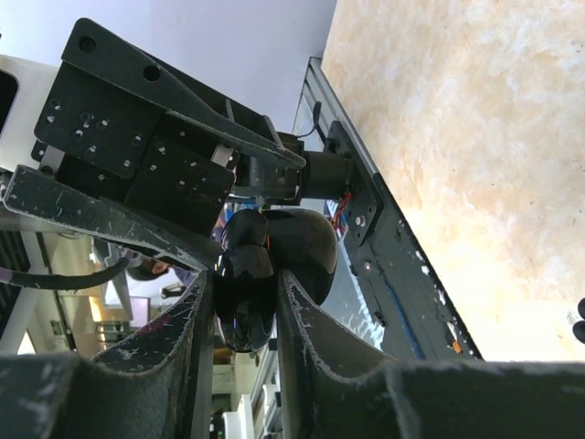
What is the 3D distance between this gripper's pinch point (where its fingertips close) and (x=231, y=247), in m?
0.017

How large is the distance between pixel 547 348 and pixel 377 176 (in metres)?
0.259

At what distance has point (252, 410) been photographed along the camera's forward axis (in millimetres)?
1036

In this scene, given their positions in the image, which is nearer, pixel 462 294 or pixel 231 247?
pixel 231 247

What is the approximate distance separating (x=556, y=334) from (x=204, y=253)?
0.709ft

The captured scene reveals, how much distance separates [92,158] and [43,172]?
26 mm

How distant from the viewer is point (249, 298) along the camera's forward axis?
129 millimetres

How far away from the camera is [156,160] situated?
0.200 m

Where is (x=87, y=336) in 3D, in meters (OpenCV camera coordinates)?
(-2.335, 1.324, 4.284)

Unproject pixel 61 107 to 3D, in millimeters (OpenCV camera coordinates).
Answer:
(-110, -54, 179)

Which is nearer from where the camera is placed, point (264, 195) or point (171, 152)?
point (171, 152)

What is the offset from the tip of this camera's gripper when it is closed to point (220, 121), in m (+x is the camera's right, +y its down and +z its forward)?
(-0.014, -0.062, 0.015)

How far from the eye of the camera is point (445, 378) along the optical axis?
0.035 m

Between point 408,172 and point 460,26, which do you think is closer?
point 460,26

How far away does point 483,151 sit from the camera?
308 mm

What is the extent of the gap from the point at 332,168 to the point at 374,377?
0.475m

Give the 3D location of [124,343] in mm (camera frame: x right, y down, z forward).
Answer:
(-36, 26, 81)

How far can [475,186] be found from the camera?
0.315 metres

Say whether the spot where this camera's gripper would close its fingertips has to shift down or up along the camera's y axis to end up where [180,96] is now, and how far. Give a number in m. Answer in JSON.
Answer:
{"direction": "up", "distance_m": 0.075}

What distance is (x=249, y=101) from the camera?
2.510 ft

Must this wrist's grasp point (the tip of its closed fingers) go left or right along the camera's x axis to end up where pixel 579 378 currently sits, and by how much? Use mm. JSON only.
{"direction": "right", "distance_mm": 42}

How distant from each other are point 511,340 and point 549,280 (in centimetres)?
5.2

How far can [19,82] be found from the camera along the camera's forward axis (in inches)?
7.29

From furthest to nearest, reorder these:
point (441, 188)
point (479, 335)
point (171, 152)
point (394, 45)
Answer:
point (394, 45), point (441, 188), point (479, 335), point (171, 152)

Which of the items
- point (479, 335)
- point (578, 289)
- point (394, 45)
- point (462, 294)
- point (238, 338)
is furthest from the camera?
point (394, 45)

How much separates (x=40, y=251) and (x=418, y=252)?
481.5cm

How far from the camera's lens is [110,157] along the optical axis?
0.190m
